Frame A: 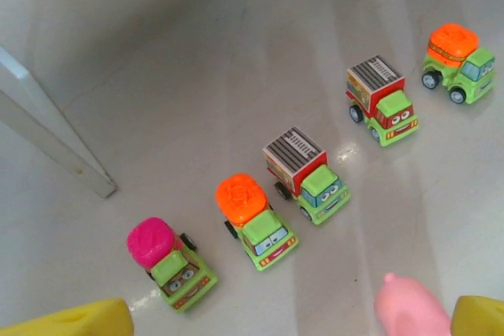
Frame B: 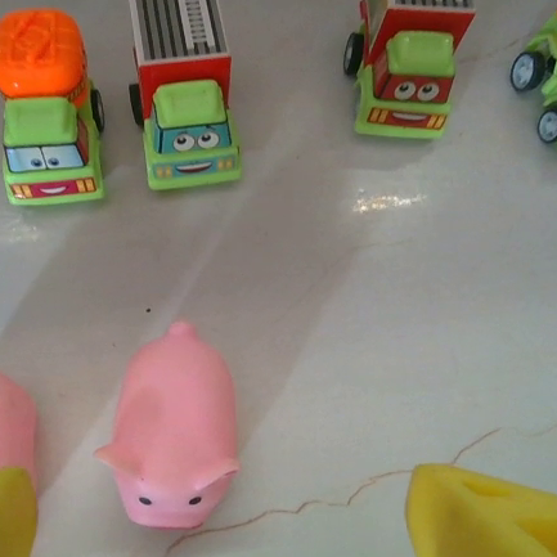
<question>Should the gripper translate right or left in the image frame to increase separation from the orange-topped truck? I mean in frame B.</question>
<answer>right</answer>
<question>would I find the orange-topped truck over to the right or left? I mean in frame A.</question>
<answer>right</answer>
